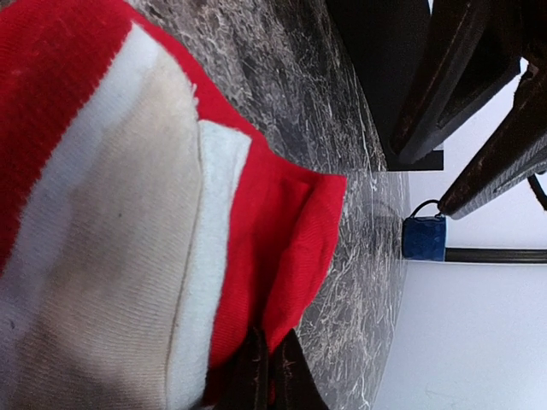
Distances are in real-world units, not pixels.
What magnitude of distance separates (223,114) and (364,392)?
1.289 feet

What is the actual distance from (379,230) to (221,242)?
28.3 centimetres

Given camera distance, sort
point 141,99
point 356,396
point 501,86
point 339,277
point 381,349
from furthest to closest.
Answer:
point 381,349
point 356,396
point 339,277
point 501,86
point 141,99

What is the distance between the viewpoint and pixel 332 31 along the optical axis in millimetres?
188

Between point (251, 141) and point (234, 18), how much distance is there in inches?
2.06

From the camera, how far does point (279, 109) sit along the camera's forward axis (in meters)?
0.12

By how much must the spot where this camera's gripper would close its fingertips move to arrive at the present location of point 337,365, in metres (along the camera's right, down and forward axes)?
(0.056, 0.073, 0.107)

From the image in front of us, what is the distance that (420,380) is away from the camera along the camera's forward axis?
472mm

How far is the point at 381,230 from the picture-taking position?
1.054ft

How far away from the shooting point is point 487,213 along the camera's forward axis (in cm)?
60.2

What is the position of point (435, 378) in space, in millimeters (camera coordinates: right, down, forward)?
(353, 362, 462)

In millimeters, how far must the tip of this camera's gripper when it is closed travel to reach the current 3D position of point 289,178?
61

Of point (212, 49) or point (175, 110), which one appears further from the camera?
point (212, 49)

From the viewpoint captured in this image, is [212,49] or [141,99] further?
[212,49]

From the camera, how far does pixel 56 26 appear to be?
36 mm

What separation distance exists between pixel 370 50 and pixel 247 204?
207 millimetres

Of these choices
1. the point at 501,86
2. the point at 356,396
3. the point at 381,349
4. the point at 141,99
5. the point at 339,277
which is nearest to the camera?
the point at 141,99

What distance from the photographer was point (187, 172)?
62mm

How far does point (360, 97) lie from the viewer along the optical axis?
24.6 centimetres

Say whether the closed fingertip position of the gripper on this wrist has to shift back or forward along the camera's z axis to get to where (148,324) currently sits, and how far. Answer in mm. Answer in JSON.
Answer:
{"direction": "back", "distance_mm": 40}

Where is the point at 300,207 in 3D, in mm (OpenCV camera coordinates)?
(11, 1, 94)

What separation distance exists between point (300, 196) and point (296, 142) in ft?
0.15

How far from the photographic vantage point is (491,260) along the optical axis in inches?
25.05

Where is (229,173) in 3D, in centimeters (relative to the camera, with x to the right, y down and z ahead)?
(-0.9, -0.8, 7.5)

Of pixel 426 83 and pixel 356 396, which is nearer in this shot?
pixel 426 83

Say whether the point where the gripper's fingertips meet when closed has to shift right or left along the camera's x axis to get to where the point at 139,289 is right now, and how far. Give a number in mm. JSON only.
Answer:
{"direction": "left", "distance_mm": 25}

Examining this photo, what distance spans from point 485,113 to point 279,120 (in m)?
0.60
